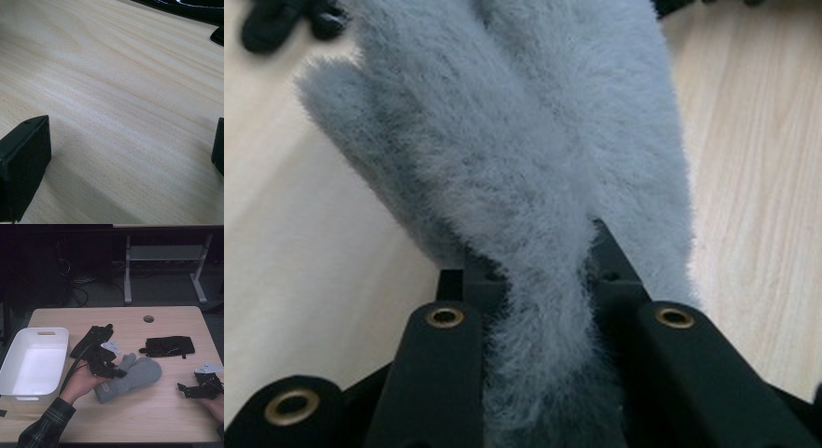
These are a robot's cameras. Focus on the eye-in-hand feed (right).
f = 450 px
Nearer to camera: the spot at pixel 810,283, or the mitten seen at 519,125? The mitten seen at 519,125 is closer.
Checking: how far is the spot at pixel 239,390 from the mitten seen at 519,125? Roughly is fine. Somewhere around 15 centimeters.
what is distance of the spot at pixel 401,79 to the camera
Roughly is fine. Roughly 9 centimeters from the viewpoint.
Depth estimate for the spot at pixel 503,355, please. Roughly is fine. About 8 centimeters.
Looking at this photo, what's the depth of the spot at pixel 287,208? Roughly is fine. Maybe 19 centimeters.
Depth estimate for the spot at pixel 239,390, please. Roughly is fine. 16 centimeters.
